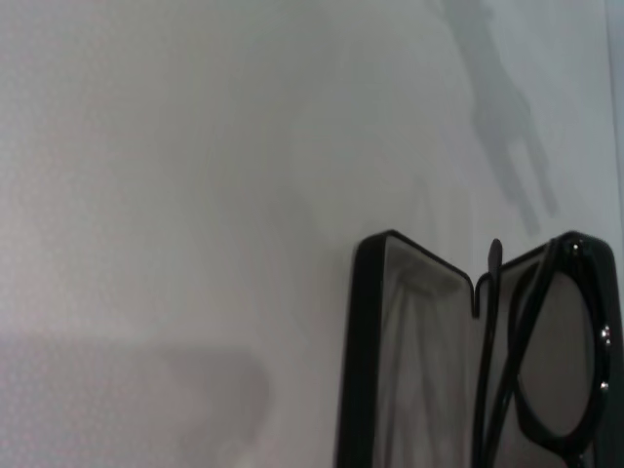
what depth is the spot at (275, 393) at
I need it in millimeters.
about 179 millimeters
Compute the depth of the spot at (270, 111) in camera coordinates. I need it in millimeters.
about 202 millimeters
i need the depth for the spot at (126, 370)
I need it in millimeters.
about 146 millimeters
